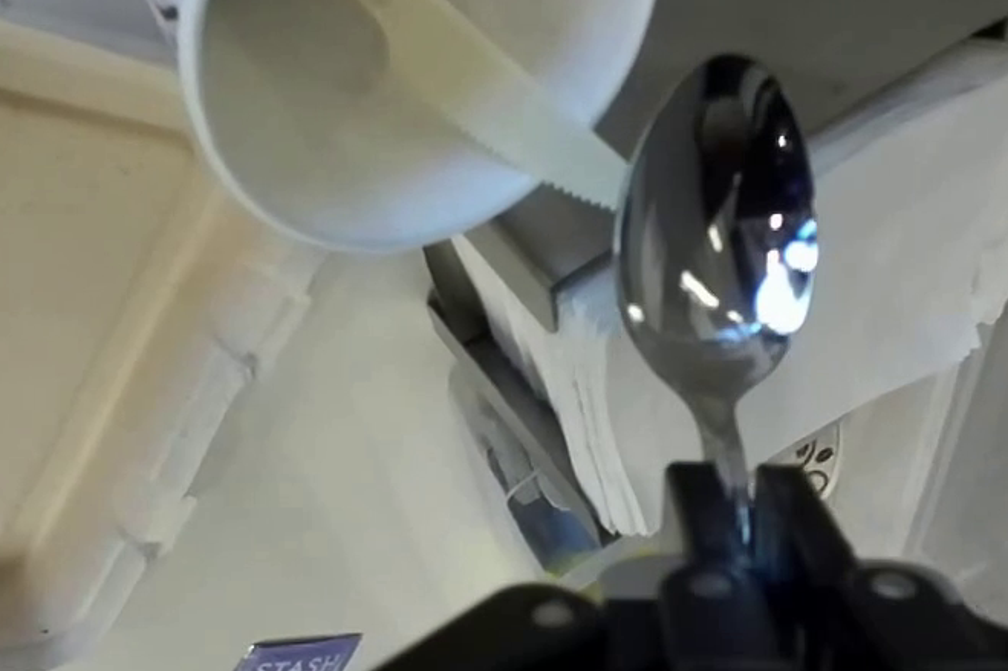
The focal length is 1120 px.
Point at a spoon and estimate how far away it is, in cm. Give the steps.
Position in the image: (715, 237)
Edges: (612, 259), (814, 272)
Span in the image = sqrt((814 - 612)^2 + (272 - 259)^2) = 202 px
Real span ≈ 3.3 cm
Distance = focal length * real span / span in the image = 1120 * 3.3 / 202 = 18.3 cm
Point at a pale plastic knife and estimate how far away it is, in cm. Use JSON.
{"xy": [448, 48], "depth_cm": 21.7}
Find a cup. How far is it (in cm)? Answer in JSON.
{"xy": [292, 132], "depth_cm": 21.5}
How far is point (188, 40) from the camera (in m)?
0.160
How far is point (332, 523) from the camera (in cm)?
48.5
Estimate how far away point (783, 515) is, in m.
0.150
